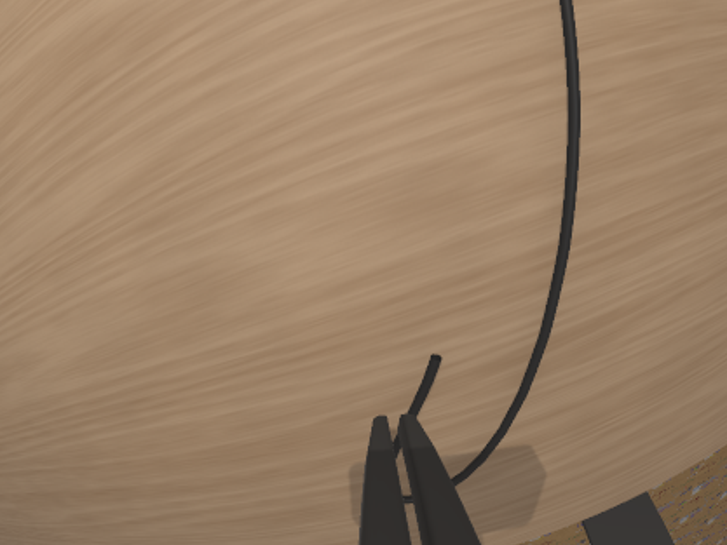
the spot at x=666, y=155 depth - 12.5cm
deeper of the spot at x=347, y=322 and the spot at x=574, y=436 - the spot at x=574, y=436
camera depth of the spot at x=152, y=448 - 17.1cm
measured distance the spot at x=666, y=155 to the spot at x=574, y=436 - 12.9cm
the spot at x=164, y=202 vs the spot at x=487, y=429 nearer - the spot at x=164, y=202
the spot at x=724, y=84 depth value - 11.3cm
